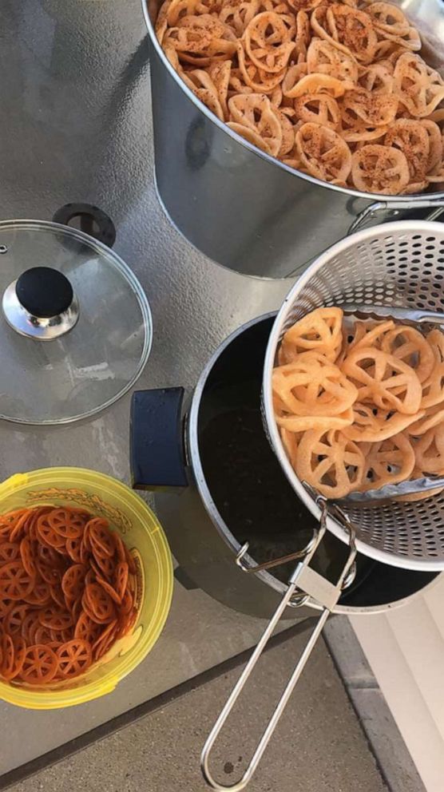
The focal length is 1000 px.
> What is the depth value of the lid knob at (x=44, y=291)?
roughly 84.2 cm
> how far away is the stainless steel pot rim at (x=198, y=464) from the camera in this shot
roughly 78.6 cm
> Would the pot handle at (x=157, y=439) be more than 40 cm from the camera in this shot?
yep
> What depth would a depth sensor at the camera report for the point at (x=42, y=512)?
roughly 84.4 cm
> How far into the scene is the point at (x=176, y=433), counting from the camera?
roughly 79.6 cm
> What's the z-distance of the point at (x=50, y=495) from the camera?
roughly 85.0 cm
